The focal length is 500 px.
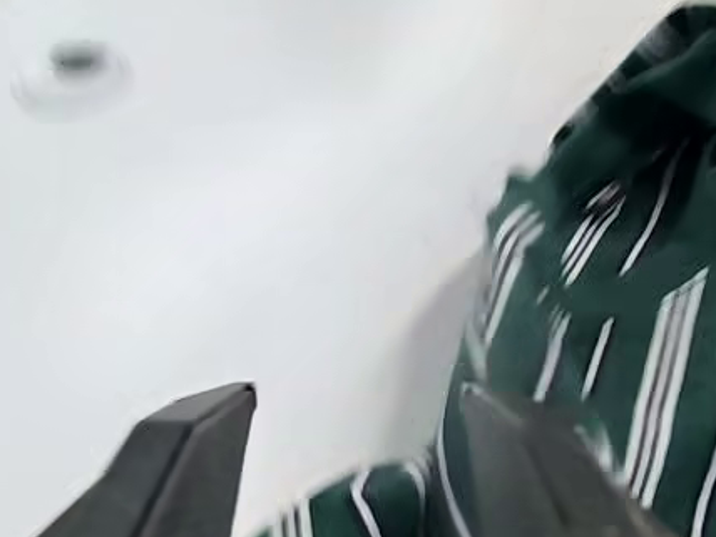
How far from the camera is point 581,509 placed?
2.36 inches

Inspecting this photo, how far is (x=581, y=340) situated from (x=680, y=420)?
3.6 cm

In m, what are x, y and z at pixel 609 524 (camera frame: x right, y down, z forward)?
(0.030, 0.031, 0.058)

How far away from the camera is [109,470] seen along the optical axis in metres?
0.06

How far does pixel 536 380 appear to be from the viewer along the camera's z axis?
15.1 centimetres

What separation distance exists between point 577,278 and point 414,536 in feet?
0.35

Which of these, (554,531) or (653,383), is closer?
(554,531)

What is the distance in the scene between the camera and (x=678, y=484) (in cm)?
13.5

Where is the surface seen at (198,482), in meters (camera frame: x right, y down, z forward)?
(-0.023, 0.030, 0.067)

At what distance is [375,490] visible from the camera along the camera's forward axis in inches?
4.83

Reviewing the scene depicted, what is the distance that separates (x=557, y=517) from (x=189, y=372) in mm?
133

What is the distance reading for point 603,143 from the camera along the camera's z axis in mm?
207

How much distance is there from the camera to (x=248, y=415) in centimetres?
8.8

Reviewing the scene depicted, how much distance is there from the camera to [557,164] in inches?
8.13

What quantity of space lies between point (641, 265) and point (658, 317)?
21 mm

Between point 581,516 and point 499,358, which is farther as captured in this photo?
point 499,358

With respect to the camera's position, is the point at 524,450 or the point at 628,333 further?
the point at 628,333

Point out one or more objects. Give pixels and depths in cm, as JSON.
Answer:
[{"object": "cloth", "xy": [683, 345], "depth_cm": 16.4}]
